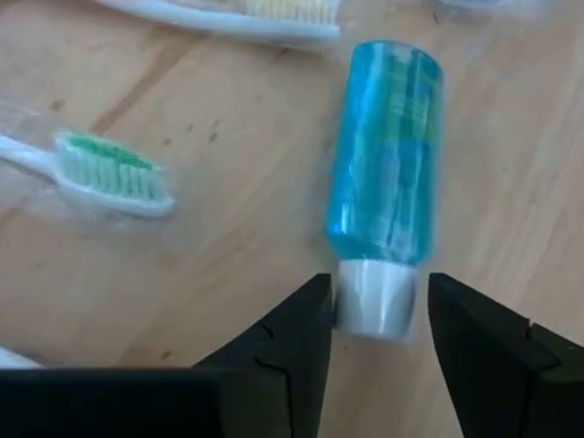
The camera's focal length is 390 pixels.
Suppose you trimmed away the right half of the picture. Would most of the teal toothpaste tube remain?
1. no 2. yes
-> 1. no
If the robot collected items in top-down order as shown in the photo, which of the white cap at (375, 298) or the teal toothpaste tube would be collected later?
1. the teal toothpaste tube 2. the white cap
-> 2. the white cap
